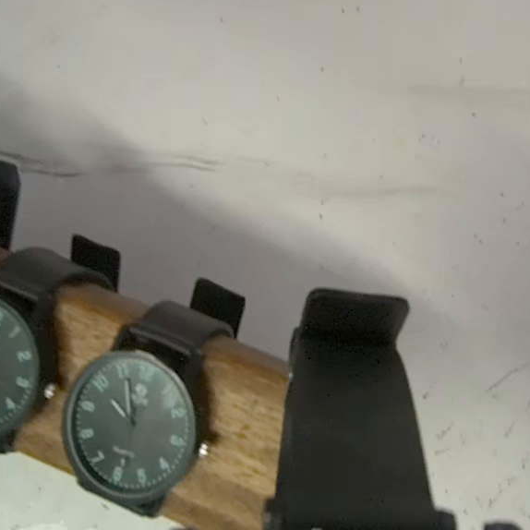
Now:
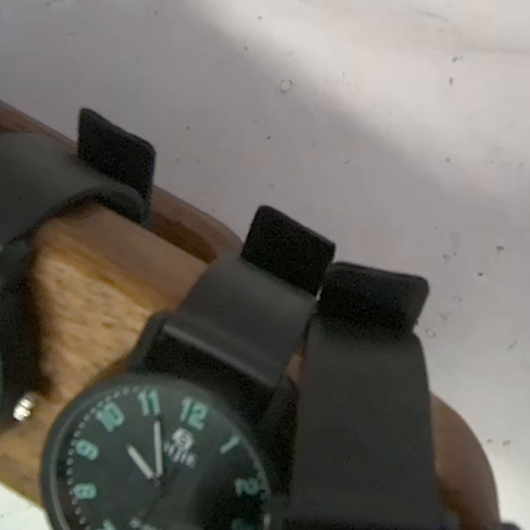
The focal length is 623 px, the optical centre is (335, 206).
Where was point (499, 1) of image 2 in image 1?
[348, 164]
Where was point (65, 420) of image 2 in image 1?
[74, 391]
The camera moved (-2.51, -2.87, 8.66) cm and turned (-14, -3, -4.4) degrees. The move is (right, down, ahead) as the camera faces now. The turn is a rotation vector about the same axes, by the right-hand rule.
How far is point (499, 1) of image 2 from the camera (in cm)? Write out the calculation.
Match in image 1: (348, 164)
Lens distortion: small, but non-square pixels can throw off triangulation
Estimated depth ≈ 18.9 cm
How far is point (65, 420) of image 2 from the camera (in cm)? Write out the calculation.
Match in image 1: (74, 391)
Lens distortion: small, but non-square pixels can throw off triangulation
Estimated depth ≈ 9.5 cm
